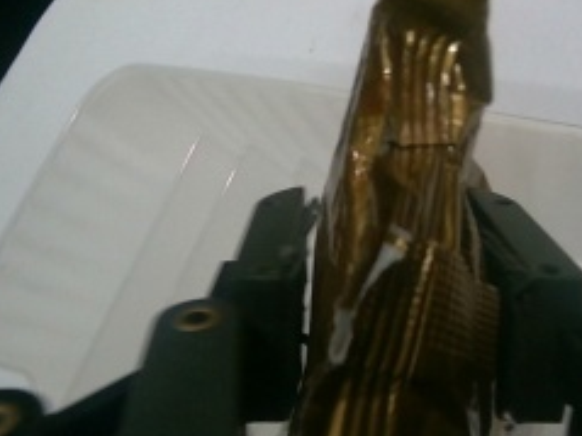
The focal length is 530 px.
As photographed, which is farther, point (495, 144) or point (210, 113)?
point (210, 113)

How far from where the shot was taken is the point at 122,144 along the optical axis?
230 millimetres

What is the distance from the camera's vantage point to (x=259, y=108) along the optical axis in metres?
0.19

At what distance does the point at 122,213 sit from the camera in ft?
0.78

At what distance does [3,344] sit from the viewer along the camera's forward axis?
21.4 cm

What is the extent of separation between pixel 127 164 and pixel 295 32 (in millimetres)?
134

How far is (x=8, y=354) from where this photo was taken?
0.22 metres

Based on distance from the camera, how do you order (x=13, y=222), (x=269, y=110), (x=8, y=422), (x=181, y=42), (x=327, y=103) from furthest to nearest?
(x=181, y=42), (x=13, y=222), (x=269, y=110), (x=327, y=103), (x=8, y=422)

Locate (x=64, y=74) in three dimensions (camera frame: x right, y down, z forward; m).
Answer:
(-0.169, -0.109, 0.411)

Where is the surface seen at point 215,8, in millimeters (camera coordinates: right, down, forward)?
(-49, -139, 352)

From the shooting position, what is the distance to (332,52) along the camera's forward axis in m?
0.29

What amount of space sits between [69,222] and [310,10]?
0.592 ft

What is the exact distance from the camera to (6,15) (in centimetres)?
49.9

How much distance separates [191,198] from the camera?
0.756 ft

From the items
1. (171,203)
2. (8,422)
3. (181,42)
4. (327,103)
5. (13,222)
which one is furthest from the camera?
(181,42)

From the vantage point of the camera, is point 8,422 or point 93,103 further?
point 93,103

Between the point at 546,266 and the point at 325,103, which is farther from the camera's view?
the point at 325,103

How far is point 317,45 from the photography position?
0.29 metres

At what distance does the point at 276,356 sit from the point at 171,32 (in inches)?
13.10

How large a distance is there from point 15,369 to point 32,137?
0.23 metres

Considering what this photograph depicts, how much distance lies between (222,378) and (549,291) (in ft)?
0.14

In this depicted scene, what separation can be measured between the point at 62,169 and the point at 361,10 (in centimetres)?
17.6

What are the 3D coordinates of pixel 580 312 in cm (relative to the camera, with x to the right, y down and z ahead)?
(4.0, 1.3, 6.9)
